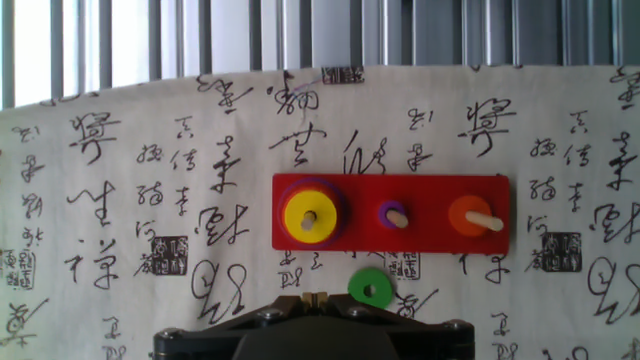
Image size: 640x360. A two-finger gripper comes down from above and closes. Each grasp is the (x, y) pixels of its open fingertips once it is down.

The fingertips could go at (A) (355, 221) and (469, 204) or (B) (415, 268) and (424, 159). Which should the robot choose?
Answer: B

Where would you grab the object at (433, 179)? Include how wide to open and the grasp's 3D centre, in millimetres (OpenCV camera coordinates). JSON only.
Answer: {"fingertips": [[387, 161], [387, 264]], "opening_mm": 80, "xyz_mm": [50, 29, 352]}

